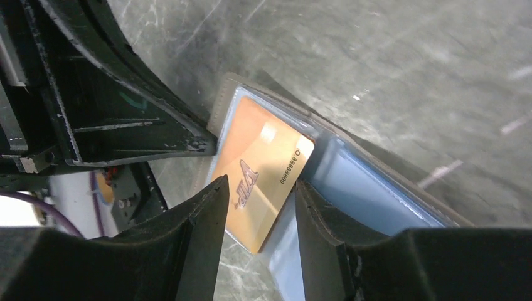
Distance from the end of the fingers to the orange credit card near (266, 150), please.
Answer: 0.019 meters
